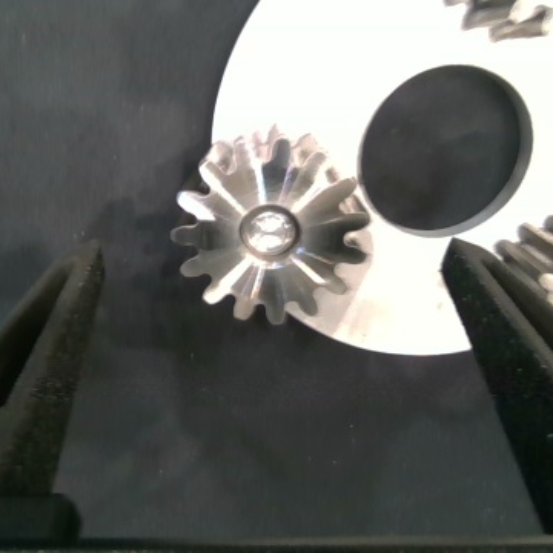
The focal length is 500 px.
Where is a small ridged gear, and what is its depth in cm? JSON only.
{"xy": [277, 212], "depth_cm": 13.3}
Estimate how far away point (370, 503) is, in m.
0.219
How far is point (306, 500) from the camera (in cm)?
22.0
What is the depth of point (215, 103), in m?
0.154
